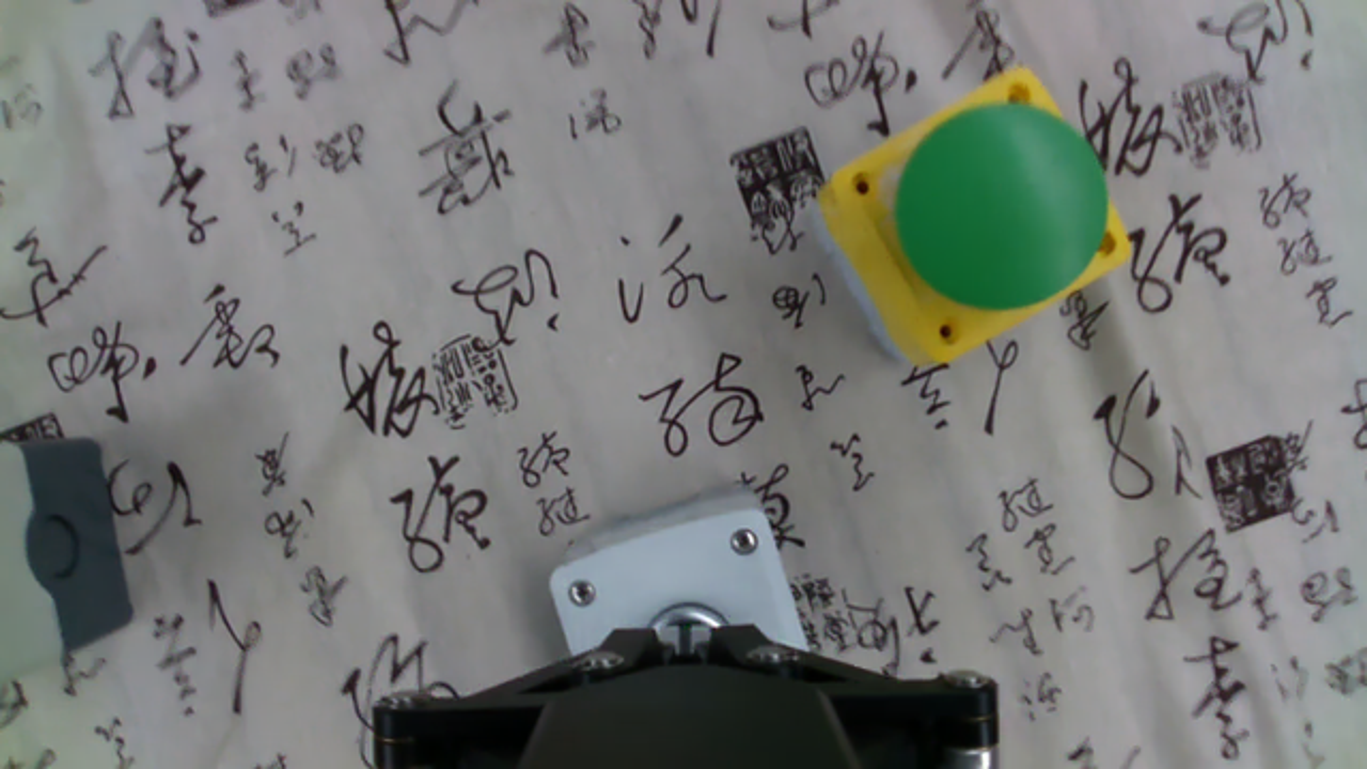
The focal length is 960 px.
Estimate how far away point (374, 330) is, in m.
0.36
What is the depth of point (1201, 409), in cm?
36.0
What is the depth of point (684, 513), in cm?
32.2
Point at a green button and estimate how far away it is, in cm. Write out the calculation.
Location: (998, 214)
Endpoints: (896, 207), (1107, 207)
Size in the image = 1107 - 896 = 211 px
Real size ≈ 5.9 cm
Depth = focal length · real size / size in the image = 960 · 5.9 / 211 = 26.8 cm
